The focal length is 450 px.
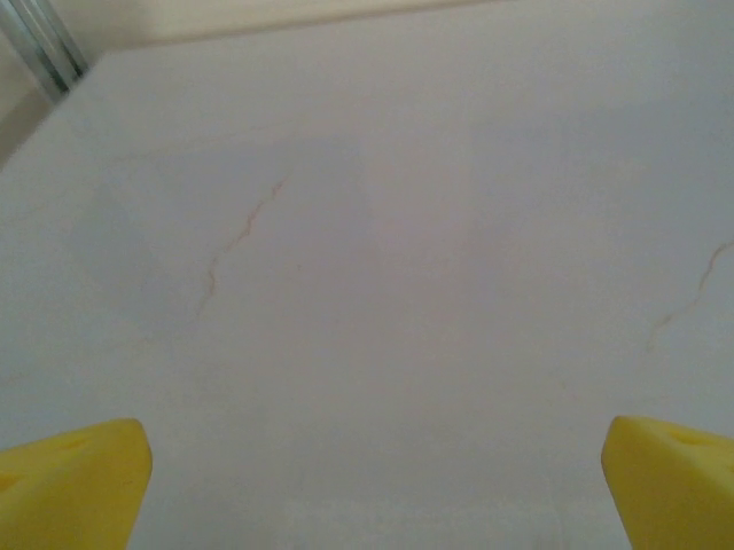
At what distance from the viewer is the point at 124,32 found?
1.366 ft

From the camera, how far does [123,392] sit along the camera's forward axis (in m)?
0.177

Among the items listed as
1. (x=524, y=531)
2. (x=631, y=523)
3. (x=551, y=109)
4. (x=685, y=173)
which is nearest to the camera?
(x=631, y=523)

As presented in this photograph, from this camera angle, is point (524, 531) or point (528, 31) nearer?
point (524, 531)

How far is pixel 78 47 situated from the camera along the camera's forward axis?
1.406 feet

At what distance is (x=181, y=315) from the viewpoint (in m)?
0.198

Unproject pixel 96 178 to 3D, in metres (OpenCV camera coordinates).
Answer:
(-0.170, -0.059, 0.280)

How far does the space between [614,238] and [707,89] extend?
0.139 meters

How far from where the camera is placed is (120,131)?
315mm

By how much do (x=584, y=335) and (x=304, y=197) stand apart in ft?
0.490

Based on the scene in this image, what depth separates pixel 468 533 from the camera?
0.130 m

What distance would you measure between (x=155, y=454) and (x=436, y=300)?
119mm

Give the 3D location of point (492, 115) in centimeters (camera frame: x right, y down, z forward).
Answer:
(7.4, -9.3, 26.6)

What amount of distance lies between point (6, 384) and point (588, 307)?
239 millimetres

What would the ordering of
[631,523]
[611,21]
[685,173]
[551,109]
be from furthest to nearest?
[611,21], [551,109], [685,173], [631,523]

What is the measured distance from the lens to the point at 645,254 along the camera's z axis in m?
0.186

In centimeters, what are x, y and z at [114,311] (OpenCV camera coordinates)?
(-11.7, 1.8, 20.5)

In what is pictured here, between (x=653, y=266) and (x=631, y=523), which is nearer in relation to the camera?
(x=631, y=523)

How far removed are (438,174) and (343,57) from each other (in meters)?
0.162

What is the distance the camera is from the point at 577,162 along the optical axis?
229mm

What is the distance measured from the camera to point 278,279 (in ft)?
0.672

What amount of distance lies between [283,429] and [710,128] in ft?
0.839

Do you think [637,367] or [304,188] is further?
[304,188]
